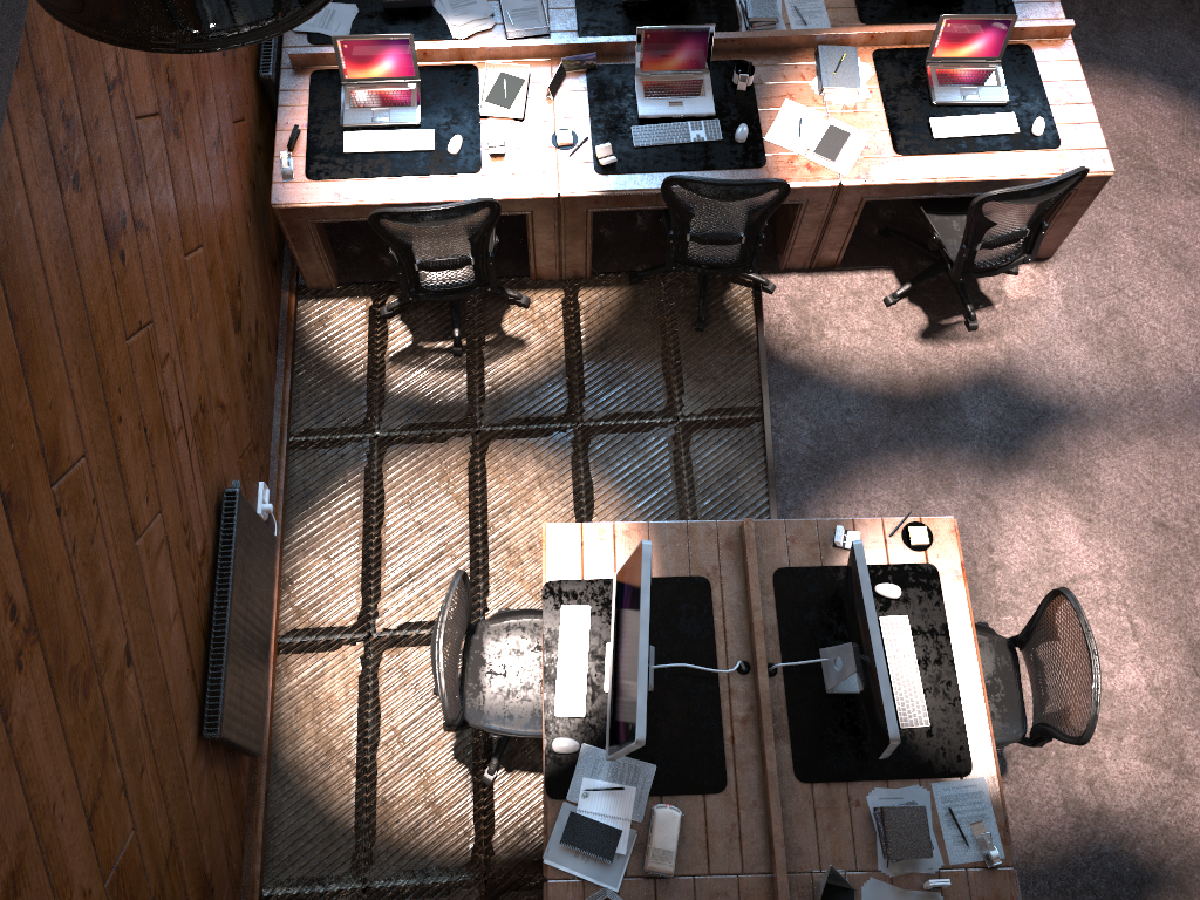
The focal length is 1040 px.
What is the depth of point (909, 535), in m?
4.311
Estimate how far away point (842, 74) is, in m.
5.253
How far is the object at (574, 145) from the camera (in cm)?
510.7
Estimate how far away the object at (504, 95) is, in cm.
519.8
